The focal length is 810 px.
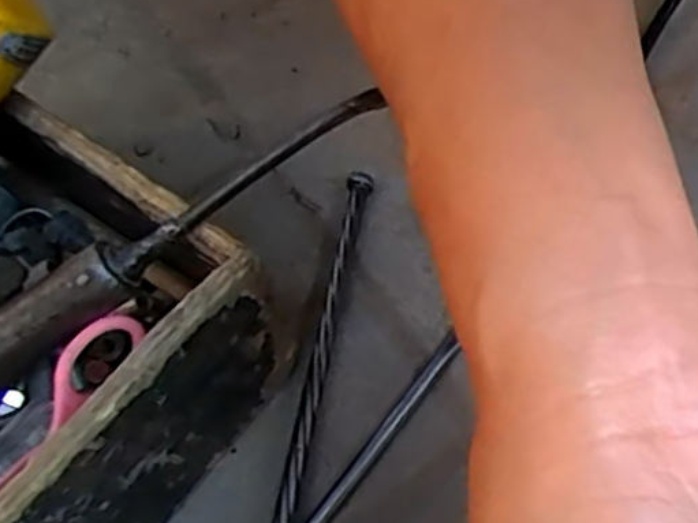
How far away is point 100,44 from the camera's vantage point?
1.659ft

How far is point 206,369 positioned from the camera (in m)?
0.317

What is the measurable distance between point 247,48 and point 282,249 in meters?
0.149

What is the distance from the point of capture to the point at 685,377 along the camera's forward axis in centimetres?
15.5

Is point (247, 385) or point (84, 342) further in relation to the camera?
point (247, 385)

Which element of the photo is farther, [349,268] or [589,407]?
[349,268]

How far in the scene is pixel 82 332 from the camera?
0.317 meters

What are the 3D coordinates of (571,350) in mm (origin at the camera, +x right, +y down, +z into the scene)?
(43, 17, 154)

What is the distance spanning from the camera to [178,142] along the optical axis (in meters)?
0.468

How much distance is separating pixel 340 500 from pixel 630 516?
23.2 centimetres

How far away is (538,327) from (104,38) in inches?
16.67

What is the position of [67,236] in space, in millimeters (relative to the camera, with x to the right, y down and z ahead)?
(-125, -11, 376)

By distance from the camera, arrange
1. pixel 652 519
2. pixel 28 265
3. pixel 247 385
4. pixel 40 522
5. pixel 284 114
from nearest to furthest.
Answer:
pixel 652 519
pixel 40 522
pixel 247 385
pixel 28 265
pixel 284 114

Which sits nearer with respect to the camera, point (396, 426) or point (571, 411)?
point (571, 411)

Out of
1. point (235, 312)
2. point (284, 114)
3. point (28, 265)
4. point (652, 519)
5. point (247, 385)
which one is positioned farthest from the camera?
point (284, 114)

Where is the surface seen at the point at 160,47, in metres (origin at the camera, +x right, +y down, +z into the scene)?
(-0.112, -0.129, 0.504)

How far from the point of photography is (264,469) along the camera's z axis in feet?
1.221

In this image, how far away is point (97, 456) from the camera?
28.7 cm

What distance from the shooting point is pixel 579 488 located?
139 mm

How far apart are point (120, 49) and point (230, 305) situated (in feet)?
0.868

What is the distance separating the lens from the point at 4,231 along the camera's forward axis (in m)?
0.399

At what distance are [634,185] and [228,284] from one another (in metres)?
0.166

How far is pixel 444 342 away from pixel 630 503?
0.801 feet
